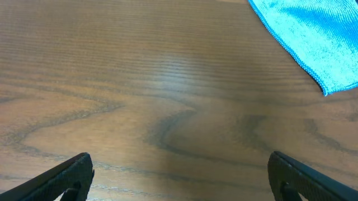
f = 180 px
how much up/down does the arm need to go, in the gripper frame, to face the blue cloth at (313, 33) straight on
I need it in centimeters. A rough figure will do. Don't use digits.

up five centimetres

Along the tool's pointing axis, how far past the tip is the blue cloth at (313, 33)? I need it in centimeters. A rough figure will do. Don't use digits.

nineteen centimetres

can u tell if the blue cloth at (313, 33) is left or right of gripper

right

